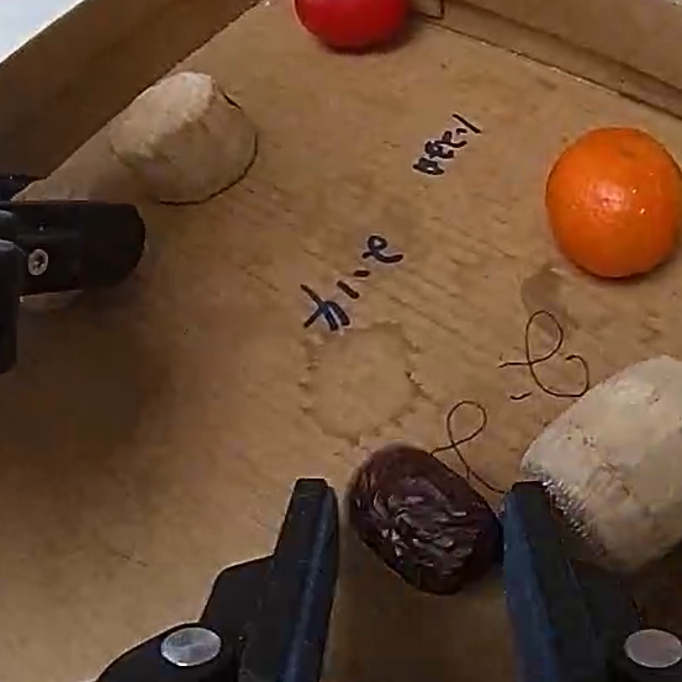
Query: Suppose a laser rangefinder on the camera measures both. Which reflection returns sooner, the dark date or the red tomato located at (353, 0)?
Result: The dark date
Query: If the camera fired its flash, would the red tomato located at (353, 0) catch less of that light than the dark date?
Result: Yes
